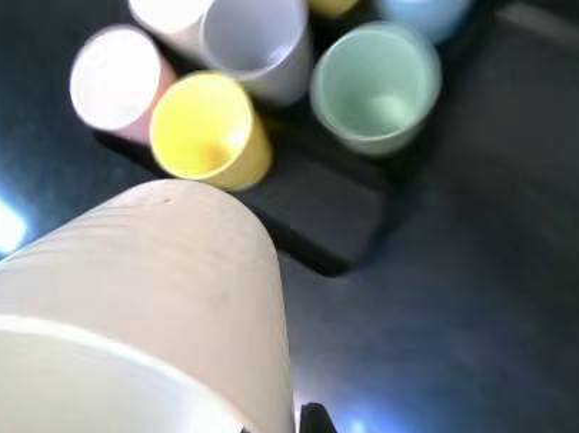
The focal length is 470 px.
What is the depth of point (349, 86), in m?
0.32
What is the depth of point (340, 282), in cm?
37.6
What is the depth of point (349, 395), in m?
0.37
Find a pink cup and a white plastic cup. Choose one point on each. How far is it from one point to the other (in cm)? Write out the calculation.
Pink cup: at (123, 76), depth ≈ 34.4 cm
White plastic cup: at (256, 42), depth ≈ 33.4 cm
Offset in the image plane ≈ 10.1 cm
Depth offset = 34.4 - 33.4 = 1.0 cm
Total distance = sqrt(offset in the image plane^2 + depth offset^2) = sqrt(10.1^2 + 1.0^2) = 10.1 cm
